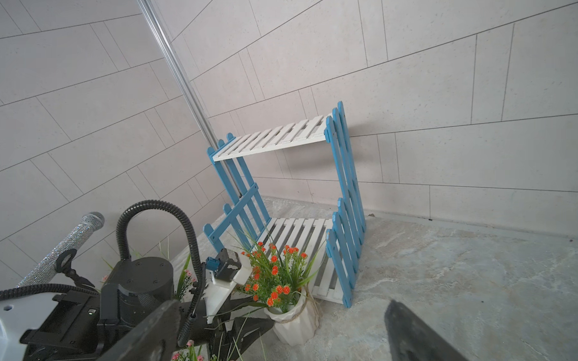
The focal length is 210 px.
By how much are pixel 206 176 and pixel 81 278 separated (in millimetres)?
491

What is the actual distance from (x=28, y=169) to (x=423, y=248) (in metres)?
0.989

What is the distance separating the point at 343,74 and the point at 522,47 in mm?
267

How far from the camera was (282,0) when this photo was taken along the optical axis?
475 millimetres

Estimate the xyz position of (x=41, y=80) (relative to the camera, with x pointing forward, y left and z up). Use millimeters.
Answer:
(566, 673, 253)

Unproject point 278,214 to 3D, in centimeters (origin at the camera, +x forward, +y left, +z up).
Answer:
(72.5, 3.9, -11.1)

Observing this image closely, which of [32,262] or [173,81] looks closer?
[32,262]

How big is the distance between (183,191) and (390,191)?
74.1 cm

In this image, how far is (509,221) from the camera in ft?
1.418

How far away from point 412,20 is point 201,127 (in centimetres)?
76.3

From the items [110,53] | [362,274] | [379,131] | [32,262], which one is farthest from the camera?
[110,53]

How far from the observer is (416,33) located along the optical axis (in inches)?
14.81

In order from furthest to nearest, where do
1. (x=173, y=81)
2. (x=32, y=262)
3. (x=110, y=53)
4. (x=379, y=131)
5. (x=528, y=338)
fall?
(x=173, y=81), (x=110, y=53), (x=32, y=262), (x=379, y=131), (x=528, y=338)

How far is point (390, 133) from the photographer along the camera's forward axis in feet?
1.574

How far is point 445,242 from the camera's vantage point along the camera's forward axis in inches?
17.30

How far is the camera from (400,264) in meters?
0.432

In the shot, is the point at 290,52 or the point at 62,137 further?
the point at 62,137

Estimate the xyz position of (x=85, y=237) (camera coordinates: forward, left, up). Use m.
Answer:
(0.552, 0.548, -0.143)

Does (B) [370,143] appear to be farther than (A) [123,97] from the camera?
No

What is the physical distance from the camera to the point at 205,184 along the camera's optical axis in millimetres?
909

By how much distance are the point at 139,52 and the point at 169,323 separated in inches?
36.26

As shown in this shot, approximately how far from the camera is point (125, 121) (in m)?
0.703

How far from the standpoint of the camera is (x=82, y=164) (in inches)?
24.63
